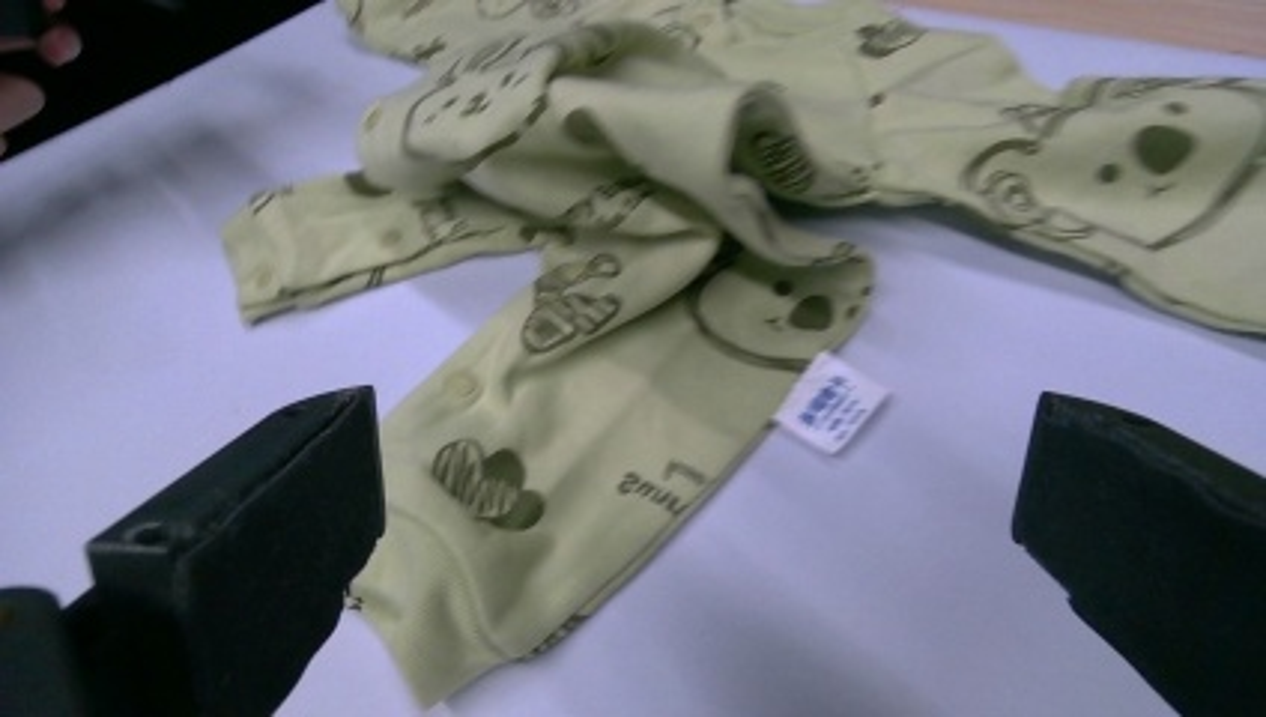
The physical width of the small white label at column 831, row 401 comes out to 1.9cm.
